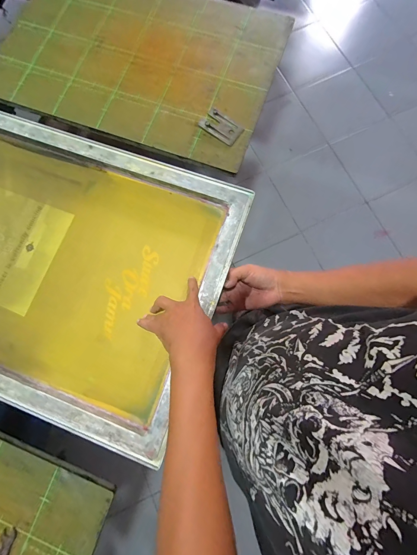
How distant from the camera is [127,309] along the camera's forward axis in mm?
465

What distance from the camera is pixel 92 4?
57.4cm

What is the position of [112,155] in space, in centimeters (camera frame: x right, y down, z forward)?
(-18.0, -22.9, 48.6)

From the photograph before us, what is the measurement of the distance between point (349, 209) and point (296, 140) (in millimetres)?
501

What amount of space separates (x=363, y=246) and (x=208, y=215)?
4.243 feet

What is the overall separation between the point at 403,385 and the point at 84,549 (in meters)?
0.50

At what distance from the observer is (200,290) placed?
452 mm

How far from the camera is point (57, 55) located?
550 mm

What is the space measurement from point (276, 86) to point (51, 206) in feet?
5.23

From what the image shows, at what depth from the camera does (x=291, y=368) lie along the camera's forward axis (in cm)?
29.4

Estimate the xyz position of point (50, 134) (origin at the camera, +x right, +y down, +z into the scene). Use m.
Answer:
(-0.303, -0.274, 0.489)

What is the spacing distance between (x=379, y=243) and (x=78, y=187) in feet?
5.03

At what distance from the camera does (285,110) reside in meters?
1.57

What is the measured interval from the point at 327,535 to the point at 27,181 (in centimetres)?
63.2

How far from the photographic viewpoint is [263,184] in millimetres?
1542

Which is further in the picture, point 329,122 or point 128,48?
point 329,122

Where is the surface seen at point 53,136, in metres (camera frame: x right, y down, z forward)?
(-0.296, -0.269, 0.489)

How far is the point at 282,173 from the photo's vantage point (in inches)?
61.32

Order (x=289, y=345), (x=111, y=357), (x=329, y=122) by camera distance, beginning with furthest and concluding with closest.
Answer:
1. (x=329, y=122)
2. (x=111, y=357)
3. (x=289, y=345)

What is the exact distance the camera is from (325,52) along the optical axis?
168.2 cm

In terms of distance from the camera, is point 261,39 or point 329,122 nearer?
point 261,39

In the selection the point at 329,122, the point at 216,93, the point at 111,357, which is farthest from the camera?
the point at 329,122

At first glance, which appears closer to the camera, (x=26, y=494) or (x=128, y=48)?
(x=26, y=494)
